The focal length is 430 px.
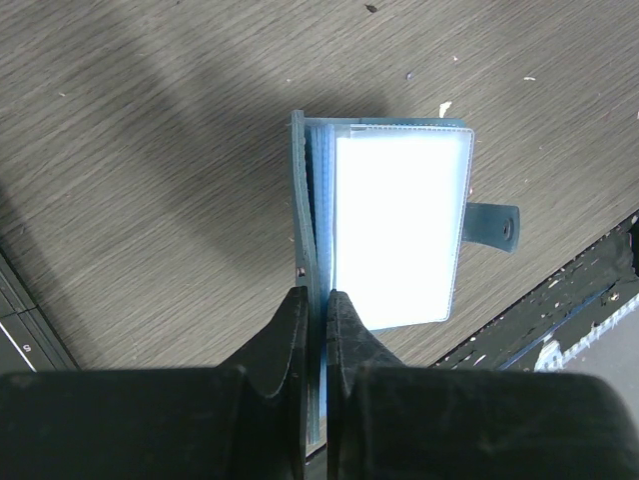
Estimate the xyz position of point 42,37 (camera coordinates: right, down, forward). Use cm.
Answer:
(-10.6, -7.7, 16.4)

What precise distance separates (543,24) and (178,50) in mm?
212

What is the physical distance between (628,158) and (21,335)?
1.389ft

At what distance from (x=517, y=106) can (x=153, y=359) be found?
0.886 ft

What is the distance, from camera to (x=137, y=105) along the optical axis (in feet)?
0.613

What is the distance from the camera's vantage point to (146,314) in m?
0.231

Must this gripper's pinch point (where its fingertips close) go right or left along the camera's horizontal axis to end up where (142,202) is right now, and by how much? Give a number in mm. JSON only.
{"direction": "left", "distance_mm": 82}

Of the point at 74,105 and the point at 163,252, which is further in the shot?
the point at 163,252

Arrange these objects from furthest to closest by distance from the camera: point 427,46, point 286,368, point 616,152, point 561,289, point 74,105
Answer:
point 561,289 → point 616,152 → point 427,46 → point 74,105 → point 286,368

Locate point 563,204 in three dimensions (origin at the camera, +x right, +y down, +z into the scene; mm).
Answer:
(190, -28, 334)

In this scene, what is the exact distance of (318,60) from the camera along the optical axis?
0.211 metres

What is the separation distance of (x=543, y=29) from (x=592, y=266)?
22.7cm

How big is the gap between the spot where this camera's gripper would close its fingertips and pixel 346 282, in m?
0.048

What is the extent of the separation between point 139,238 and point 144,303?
0.124ft

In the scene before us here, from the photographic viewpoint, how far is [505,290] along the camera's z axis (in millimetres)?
350

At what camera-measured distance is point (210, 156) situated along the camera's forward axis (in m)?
0.209

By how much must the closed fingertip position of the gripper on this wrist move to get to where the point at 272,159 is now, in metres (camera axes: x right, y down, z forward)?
(-0.022, -0.060, 0.073)

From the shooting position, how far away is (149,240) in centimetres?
21.4

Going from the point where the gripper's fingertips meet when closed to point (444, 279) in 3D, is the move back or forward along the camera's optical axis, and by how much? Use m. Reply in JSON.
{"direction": "forward", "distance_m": 0.058}

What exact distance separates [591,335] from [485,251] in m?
0.214

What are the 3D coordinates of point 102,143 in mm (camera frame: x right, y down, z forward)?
(-95, -42, 188)

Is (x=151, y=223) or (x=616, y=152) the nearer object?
(x=151, y=223)

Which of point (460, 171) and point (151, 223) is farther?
point (151, 223)

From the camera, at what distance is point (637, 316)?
462 mm

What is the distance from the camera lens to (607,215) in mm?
364

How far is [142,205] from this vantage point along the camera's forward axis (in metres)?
0.206

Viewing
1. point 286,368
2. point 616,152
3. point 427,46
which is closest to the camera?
point 286,368
